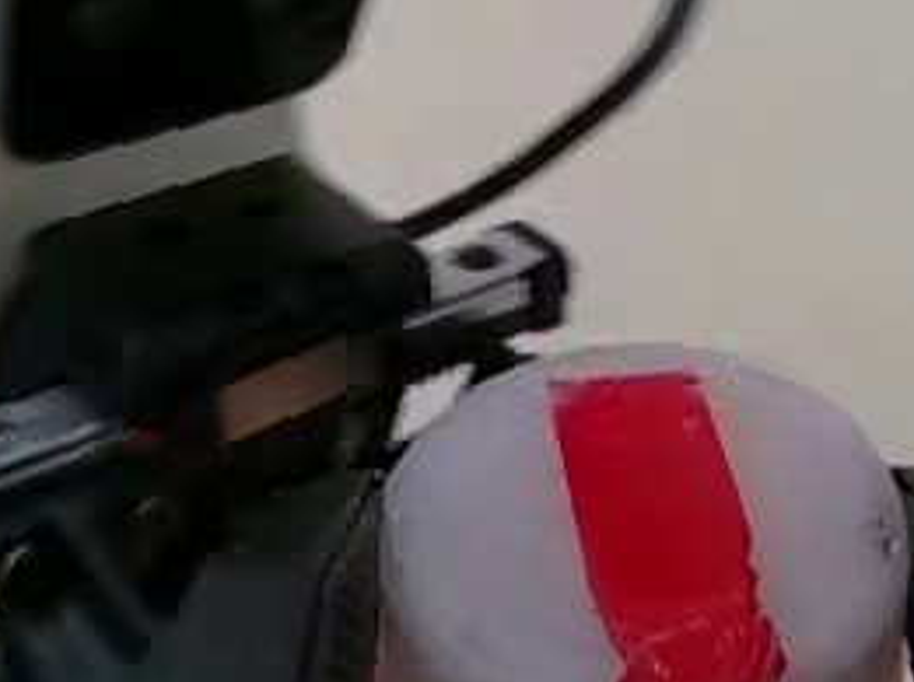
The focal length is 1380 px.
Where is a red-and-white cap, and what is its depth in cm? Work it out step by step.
Position in the image: (642, 543)
Edges: (392, 620), (903, 634)
Apparent size = √((903 − 392)² + (634 − 620)²) = 511 px
Physical size ≈ 3.4 cm
Depth = focal length × physical size ÷ apparent size = 1380 × 3.4 ÷ 511 = 9.2 cm
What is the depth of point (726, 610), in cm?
8.9
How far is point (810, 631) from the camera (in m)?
0.088
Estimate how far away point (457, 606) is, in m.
0.091
